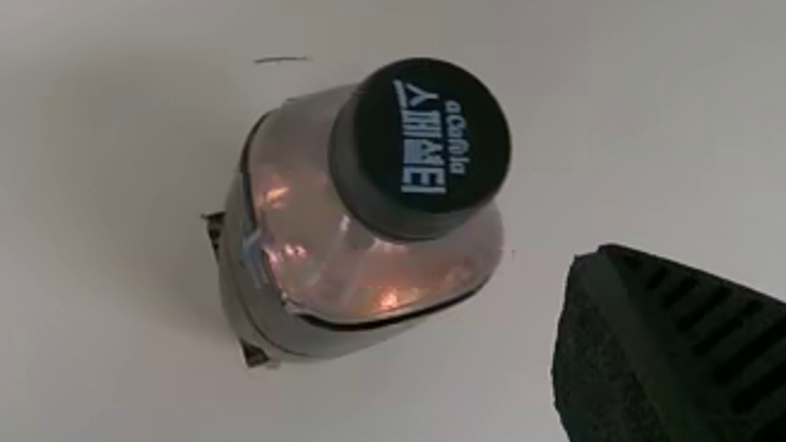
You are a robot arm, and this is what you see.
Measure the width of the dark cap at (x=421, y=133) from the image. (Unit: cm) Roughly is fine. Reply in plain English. Roughly 4 centimetres.
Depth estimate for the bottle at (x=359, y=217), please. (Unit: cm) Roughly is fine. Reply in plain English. Around 22 centimetres.
